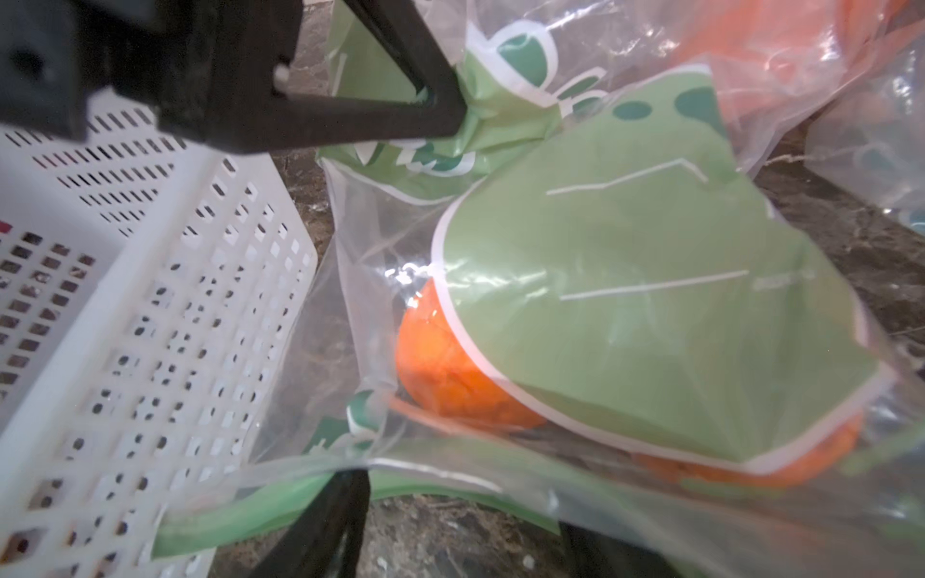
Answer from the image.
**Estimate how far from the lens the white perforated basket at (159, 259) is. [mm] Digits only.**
111

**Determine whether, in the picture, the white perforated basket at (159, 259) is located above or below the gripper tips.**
above

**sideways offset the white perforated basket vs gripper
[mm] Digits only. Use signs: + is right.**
-105

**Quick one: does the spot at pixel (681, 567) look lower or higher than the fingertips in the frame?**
lower

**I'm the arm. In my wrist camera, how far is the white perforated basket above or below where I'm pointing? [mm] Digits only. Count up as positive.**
+46

